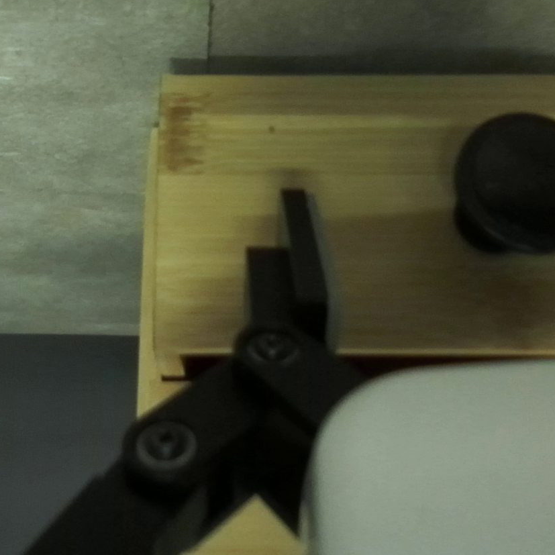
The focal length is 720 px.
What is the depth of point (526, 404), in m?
0.08
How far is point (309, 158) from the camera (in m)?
0.17
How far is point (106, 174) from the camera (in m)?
0.27
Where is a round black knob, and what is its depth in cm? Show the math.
Location: (530, 181)
Opposite edges: (531, 113), (531, 252)
Size in pixels = 252 − 113 = 139 px
True size ≈ 3.2 cm
Depth = focal length × true size / size in pixels = 720 × 3.2 / 139 = 16.6 cm
